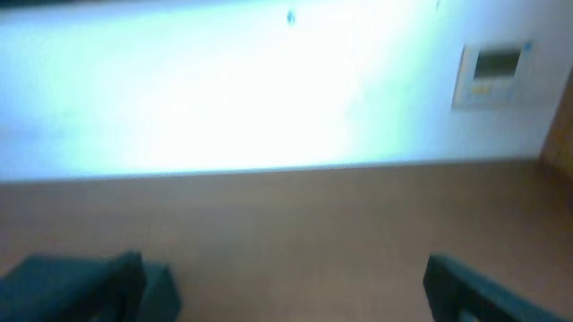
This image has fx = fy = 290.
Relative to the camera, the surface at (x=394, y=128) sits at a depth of 0.649 meters.
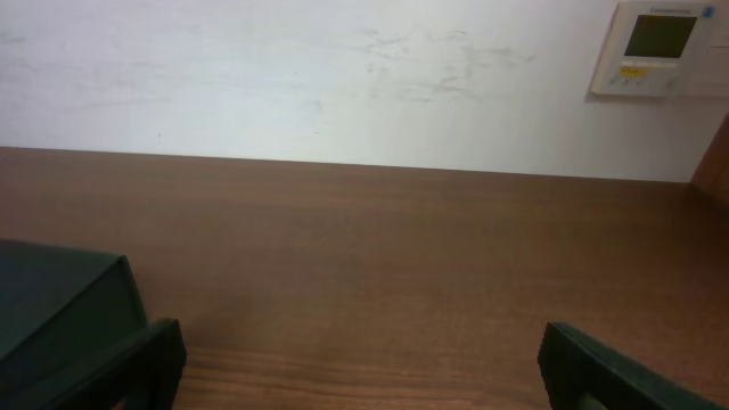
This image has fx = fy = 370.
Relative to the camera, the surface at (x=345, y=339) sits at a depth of 0.307 meters.
